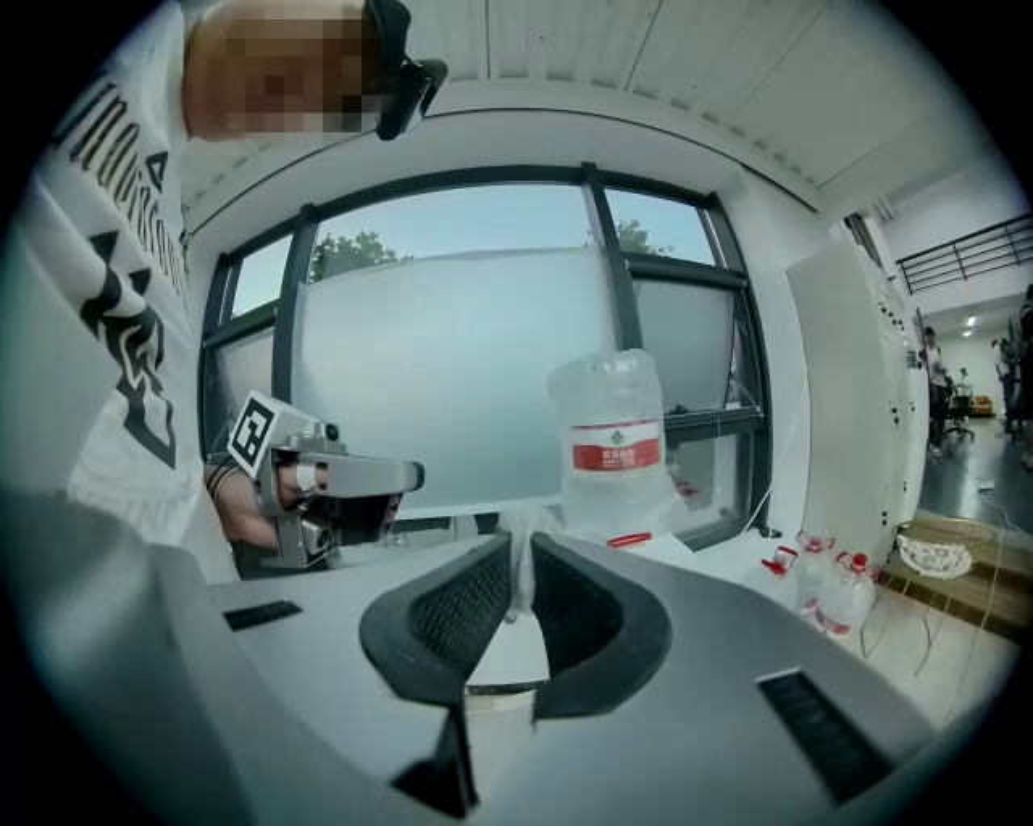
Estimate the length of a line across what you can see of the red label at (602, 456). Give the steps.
Actual size: about 19.0 cm
Endpoints: (573, 459), (658, 453)
Size in the image = sqrt((658 - 573)^2 + (459 - 453)^2) = 85 px
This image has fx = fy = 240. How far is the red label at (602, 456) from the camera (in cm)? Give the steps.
Depth = focal length * actual size / size in the image = 240 * 19.0 / 85 = 53.6 cm
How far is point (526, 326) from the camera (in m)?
1.080
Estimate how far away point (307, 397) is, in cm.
104.0
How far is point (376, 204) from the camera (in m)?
1.067
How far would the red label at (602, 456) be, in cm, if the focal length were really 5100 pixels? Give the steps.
Depth = focal length * actual size / size in the image = 5100 * 19.0 / 85 = 1140.0 cm
